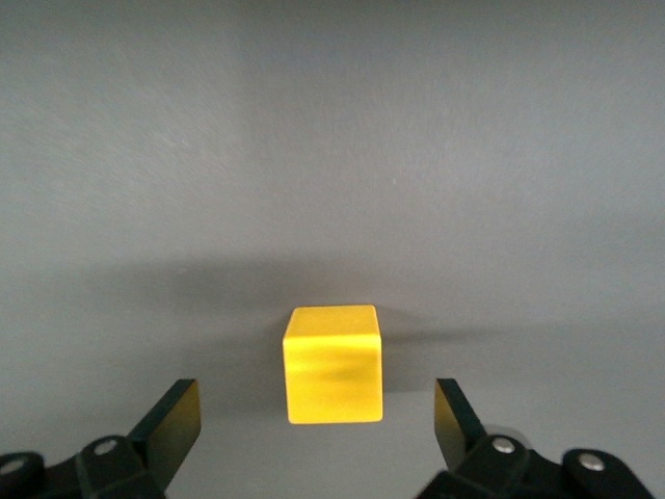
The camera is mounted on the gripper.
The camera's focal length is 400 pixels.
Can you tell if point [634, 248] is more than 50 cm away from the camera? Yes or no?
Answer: no
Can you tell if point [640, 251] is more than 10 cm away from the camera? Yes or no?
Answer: yes
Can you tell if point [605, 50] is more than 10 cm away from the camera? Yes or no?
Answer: yes
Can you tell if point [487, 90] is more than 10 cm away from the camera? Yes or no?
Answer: yes
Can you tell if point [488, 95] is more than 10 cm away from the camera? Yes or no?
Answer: yes
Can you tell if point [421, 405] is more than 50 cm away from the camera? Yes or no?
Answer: no
